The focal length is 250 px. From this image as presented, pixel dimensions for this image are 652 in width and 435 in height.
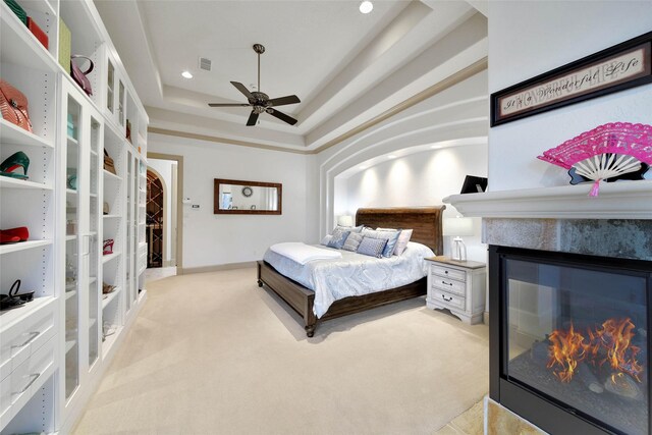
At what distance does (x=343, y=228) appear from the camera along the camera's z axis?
14.4ft

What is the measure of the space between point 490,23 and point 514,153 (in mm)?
795

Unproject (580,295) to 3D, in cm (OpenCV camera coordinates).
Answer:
(117, 36, 115)

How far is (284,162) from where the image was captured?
591cm

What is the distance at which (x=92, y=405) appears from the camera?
155 cm

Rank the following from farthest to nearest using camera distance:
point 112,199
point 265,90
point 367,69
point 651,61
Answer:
1. point 265,90
2. point 367,69
3. point 112,199
4. point 651,61

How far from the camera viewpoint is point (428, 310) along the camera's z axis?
314 centimetres

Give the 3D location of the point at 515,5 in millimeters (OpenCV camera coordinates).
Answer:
(1007, -1123, 1326)

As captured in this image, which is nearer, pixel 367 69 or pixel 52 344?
pixel 52 344

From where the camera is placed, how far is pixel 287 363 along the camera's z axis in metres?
2.01

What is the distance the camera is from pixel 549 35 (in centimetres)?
121

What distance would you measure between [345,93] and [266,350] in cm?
343

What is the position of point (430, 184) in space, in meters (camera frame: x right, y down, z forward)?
(1.60, -0.50, 3.84)

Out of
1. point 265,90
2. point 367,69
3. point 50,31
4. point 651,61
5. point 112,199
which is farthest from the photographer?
point 265,90

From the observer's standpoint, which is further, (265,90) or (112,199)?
(265,90)

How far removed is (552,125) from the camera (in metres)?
1.19

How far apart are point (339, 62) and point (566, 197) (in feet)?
10.3

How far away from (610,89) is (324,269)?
229 cm

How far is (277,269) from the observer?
3.43 meters

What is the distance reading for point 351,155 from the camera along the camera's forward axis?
4.94m

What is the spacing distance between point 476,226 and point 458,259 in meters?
0.47

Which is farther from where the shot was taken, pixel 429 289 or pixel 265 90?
pixel 265 90

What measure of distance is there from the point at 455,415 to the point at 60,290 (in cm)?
231
